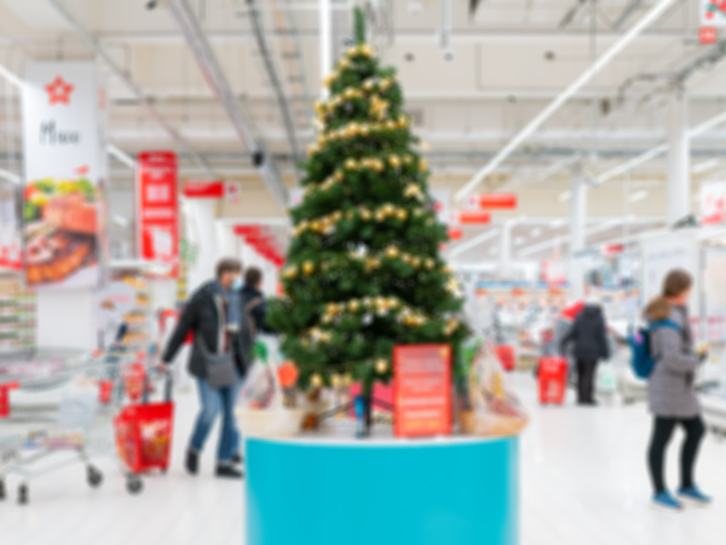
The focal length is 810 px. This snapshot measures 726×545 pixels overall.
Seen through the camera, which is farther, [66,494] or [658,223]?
[658,223]

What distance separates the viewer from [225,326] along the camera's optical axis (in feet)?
19.3

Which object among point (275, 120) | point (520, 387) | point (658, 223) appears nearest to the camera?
point (520, 387)

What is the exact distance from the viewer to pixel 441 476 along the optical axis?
3.04m

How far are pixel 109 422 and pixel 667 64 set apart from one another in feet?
34.8

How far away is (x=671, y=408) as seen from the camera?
192 inches

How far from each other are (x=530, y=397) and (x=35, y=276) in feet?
22.7

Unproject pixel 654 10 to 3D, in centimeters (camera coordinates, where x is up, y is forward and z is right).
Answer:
(259, 799, 288)

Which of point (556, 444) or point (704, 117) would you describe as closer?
point (556, 444)

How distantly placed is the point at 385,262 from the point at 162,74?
10.2 meters

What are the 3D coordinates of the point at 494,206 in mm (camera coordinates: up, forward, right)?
(1338, 16477, 2683)

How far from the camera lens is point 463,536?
9.93 feet

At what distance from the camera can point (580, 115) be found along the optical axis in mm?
15865

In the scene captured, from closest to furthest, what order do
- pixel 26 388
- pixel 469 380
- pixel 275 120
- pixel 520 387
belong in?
1. pixel 469 380
2. pixel 26 388
3. pixel 520 387
4. pixel 275 120

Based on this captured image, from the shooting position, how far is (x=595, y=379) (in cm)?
1174

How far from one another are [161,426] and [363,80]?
3.36m

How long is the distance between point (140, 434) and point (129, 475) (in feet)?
1.71

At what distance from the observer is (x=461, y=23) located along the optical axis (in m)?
9.88

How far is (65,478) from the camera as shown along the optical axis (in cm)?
596

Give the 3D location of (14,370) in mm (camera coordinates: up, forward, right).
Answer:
(-1083, 8934, -3857)

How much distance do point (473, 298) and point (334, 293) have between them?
0.85 metres

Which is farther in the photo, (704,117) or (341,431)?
(704,117)

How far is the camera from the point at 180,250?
1619 cm
